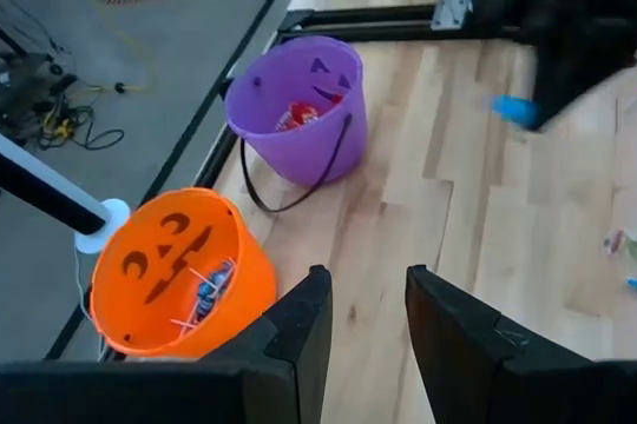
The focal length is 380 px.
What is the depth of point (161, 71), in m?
2.399
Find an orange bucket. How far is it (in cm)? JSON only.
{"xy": [183, 234], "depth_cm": 47.8}
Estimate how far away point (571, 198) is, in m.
0.444
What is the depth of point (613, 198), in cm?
43.0
